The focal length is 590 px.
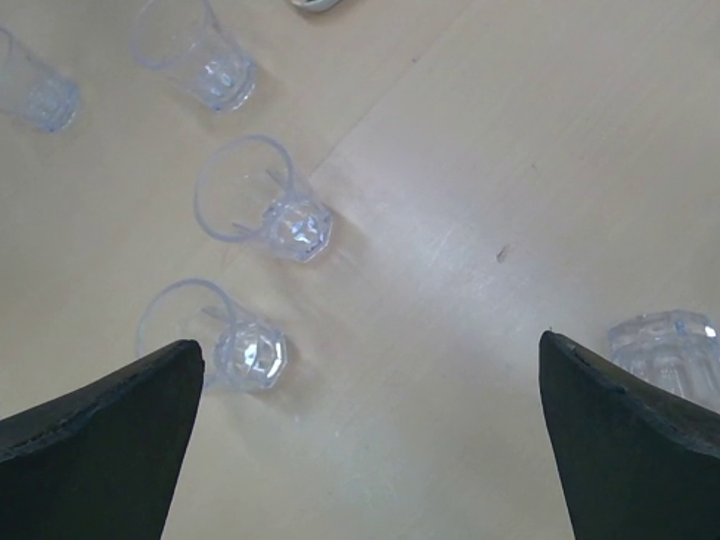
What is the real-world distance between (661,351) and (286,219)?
0.788 feet

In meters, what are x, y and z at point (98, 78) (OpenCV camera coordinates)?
(-0.225, -0.164, 0.511)

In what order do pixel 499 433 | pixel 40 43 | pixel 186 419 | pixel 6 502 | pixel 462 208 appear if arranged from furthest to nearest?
pixel 40 43, pixel 462 208, pixel 499 433, pixel 186 419, pixel 6 502

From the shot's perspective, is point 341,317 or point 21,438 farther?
point 341,317

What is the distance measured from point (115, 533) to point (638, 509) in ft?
0.29

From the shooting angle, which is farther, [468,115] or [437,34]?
[437,34]

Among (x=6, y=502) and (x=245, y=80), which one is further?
(x=245, y=80)

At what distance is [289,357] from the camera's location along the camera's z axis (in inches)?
14.42

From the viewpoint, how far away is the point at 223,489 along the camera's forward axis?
1.176ft

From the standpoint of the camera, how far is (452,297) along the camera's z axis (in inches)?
13.30

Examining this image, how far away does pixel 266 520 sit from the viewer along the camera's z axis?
34.2 cm

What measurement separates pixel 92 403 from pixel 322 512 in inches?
10.19

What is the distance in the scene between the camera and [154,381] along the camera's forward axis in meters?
0.12

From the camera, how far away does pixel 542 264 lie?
32.3 centimetres

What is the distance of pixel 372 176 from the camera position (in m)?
0.38

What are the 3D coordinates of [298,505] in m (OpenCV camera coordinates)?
(-0.035, 0.136, 0.337)

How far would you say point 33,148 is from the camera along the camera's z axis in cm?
51.8

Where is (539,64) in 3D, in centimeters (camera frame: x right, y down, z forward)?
(11.2, -12.9, 35.9)

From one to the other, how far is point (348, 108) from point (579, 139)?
0.15m

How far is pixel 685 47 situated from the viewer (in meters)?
0.33

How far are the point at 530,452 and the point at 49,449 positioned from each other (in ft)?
0.86

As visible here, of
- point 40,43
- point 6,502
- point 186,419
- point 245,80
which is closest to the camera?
point 6,502

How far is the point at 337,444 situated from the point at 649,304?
7.46 inches
